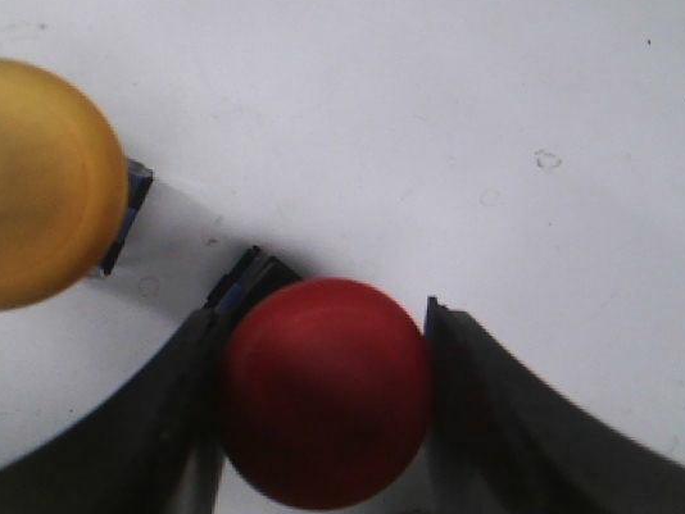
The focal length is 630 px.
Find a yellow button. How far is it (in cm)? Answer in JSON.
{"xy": [19, 165], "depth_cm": 9.5}
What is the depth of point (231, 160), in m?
0.179
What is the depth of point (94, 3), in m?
0.171
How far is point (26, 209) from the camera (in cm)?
9.5
